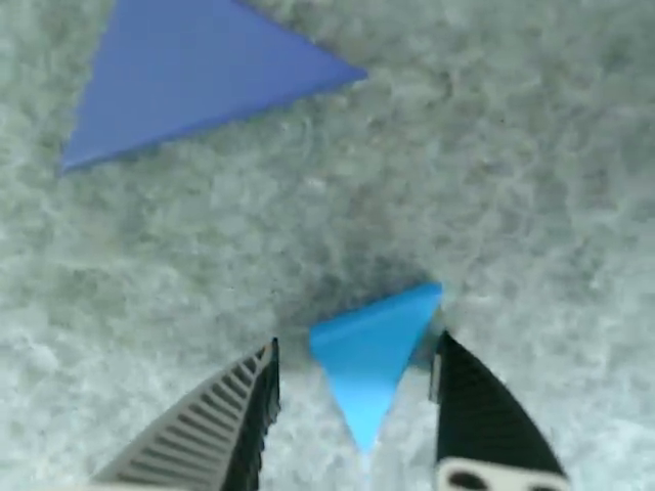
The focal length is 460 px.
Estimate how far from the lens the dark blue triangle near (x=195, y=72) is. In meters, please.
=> I'd say 0.088 metres.
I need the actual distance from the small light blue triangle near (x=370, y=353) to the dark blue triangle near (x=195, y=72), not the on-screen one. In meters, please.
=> I'd say 0.075 metres.
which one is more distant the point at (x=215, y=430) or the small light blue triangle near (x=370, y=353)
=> the small light blue triangle near (x=370, y=353)
